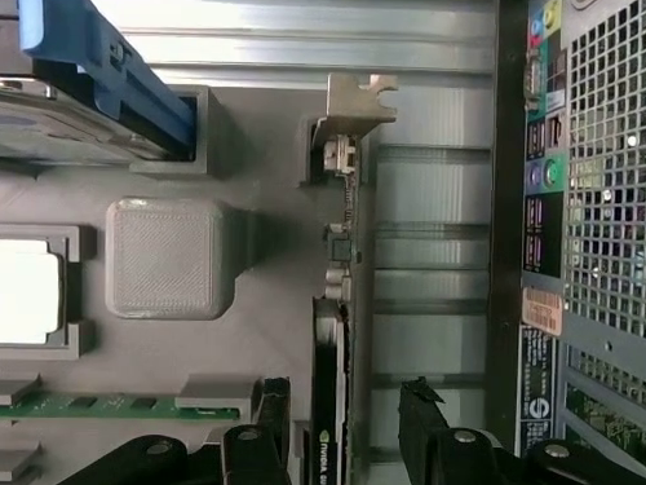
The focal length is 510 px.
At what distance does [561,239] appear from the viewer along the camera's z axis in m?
0.214

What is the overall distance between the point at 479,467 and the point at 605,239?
0.124 meters

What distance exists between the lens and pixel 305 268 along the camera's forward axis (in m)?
0.261

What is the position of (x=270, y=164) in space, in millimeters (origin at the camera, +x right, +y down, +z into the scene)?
(-26, -39, 257)

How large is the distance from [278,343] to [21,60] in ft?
0.608

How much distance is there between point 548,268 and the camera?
0.225 meters

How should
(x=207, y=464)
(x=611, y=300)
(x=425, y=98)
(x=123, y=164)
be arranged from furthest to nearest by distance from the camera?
(x=425, y=98)
(x=123, y=164)
(x=611, y=300)
(x=207, y=464)

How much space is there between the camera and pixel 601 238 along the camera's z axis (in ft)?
0.605

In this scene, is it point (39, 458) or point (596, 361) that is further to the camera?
point (39, 458)

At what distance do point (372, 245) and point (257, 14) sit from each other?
13.3 centimetres

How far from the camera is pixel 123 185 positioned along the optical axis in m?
0.253

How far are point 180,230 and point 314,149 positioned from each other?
11.6 cm

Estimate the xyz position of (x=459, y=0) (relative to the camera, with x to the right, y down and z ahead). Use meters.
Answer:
(0.071, -0.126, 0.261)

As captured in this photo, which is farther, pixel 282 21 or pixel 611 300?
pixel 282 21

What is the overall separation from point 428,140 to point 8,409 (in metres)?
0.241

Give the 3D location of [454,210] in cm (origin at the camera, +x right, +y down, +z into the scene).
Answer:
(6.9, -1.7, 26.7)

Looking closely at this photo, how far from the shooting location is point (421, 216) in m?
0.267

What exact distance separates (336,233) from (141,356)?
132 millimetres

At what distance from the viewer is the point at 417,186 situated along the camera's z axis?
26.6 cm

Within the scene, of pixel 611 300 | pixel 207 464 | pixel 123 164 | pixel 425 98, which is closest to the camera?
pixel 207 464

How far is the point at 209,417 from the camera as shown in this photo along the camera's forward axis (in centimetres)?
23.7

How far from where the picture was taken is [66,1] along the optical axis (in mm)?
101
